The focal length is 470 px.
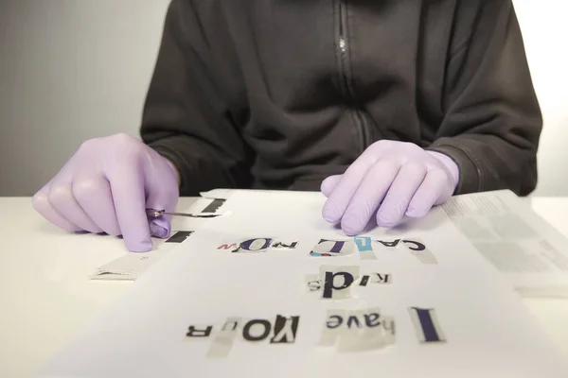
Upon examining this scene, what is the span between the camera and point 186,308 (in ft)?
0.89

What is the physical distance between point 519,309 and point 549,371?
57 millimetres

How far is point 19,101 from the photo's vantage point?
100cm

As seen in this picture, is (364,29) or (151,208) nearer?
(151,208)

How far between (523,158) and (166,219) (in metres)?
0.47

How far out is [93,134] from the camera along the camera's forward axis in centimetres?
101

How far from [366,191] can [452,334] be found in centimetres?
18

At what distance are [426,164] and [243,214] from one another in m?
0.18

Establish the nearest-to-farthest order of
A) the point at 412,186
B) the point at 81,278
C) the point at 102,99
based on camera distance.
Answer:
1. the point at 81,278
2. the point at 412,186
3. the point at 102,99

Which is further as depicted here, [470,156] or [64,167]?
[470,156]

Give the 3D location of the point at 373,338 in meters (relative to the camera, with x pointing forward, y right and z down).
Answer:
(0.23, 0.04, 0.07)

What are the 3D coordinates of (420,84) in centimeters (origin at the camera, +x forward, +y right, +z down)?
(66, 19, -15)

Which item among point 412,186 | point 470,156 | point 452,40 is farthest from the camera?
point 452,40

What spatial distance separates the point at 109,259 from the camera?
1.24ft

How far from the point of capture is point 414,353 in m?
0.22

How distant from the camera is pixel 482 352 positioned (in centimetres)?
22

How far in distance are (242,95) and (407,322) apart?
534mm

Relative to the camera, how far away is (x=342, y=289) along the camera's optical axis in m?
0.29

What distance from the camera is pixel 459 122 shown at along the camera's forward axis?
64 centimetres

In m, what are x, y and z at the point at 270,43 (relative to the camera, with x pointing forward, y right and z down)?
(0.67, -0.02, -0.21)

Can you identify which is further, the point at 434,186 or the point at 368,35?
the point at 368,35

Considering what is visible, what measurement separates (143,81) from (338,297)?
0.83 metres

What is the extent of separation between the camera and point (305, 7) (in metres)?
0.64
